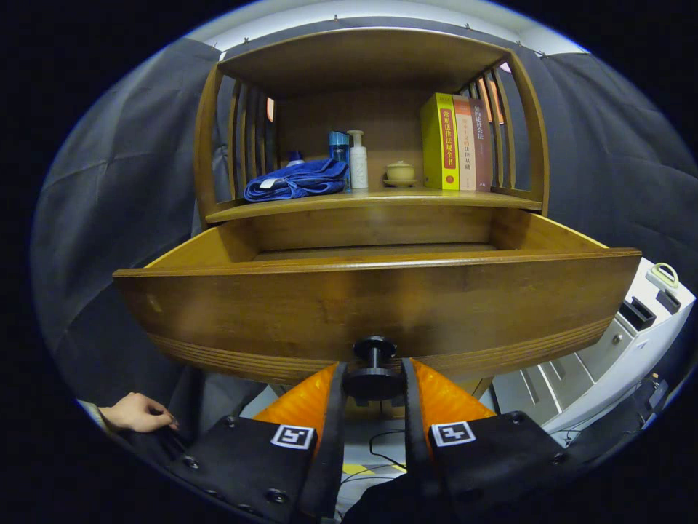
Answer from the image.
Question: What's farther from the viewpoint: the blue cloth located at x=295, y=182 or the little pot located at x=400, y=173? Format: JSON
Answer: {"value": "little pot"}

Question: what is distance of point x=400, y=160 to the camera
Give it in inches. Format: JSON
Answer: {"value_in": 24.4}

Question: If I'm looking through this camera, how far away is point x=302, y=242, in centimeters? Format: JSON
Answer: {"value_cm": 49.8}

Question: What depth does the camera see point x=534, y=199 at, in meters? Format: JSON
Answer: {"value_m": 0.299}

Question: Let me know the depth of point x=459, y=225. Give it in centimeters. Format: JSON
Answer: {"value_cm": 45.4}

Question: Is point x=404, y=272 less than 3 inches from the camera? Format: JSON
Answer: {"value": false}

